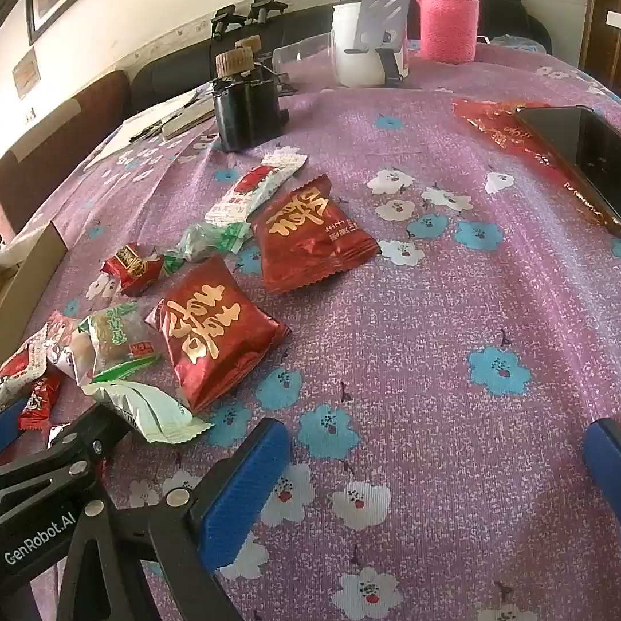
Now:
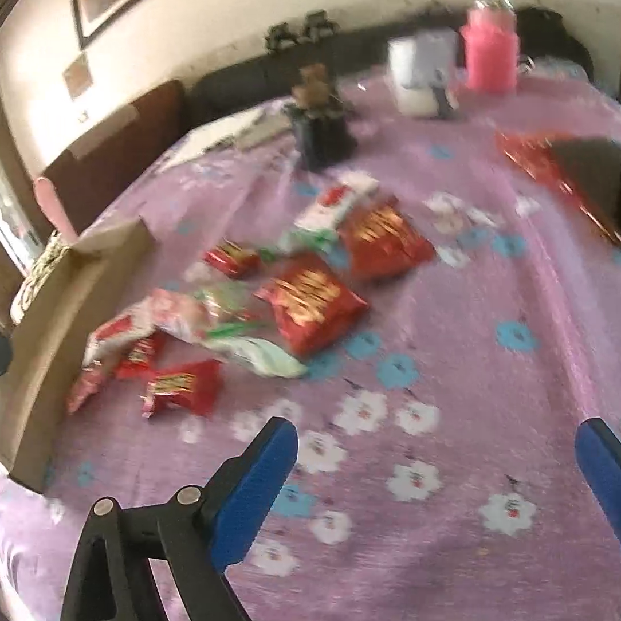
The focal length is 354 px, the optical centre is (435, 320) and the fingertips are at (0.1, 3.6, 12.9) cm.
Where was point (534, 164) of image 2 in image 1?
[504, 133]
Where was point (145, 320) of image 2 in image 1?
[41, 355]
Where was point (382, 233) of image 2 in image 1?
[303, 224]
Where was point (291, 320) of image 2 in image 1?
[183, 356]
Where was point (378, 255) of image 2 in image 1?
[297, 255]
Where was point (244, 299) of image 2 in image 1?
[135, 327]
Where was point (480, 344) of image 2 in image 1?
[446, 386]
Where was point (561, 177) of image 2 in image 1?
[537, 149]
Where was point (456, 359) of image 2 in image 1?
[411, 411]
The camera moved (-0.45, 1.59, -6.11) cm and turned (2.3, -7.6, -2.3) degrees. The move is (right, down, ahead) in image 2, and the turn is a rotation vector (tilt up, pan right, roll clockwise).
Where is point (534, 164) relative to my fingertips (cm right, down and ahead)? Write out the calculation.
Same point in image 1: (504, 133)
Lens distortion: too large to triangulate
Depth ≈ 28.6 cm
Right of the camera ≈ 8.9 cm
Down from the camera ≈ -14.0 cm
From the fingertips = (right, down, depth) - fingertips = (8.9, -14.0, 28.6) - (0.1, 3.6, 12.9) = (8.8, -17.6, 15.7) cm
Between the fingers? no
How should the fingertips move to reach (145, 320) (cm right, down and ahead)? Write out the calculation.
Same point in image 1: (41, 355)
Lens distortion: too large to triangulate
Depth ≈ 19.3 cm
Right of the camera ≈ -21.1 cm
Down from the camera ≈ 0.0 cm
From the fingertips = (right, down, depth) - fingertips = (-21.1, 0.0, 19.3) - (0.1, 3.6, 12.9) = (-21.2, -3.6, 6.4) cm
Between the fingers? no
